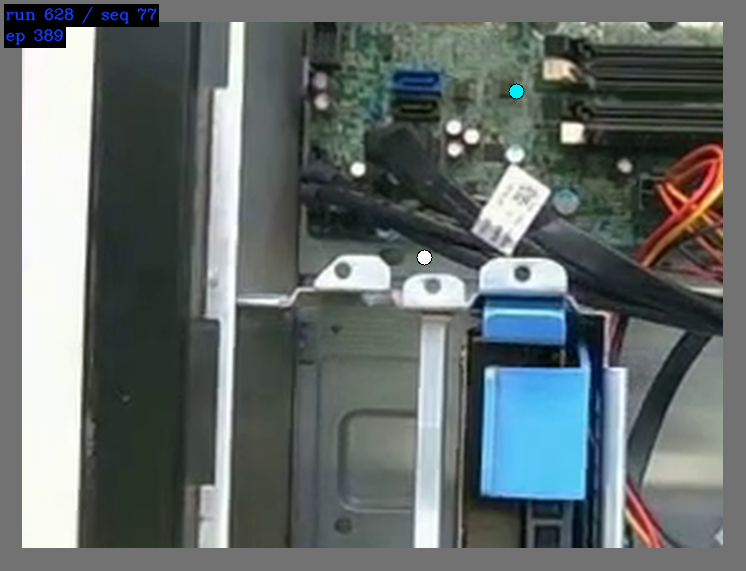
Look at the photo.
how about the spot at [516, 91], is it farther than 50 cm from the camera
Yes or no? no
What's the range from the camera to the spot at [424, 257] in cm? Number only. 34.7
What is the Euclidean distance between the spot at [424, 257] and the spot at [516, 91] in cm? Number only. 6.4
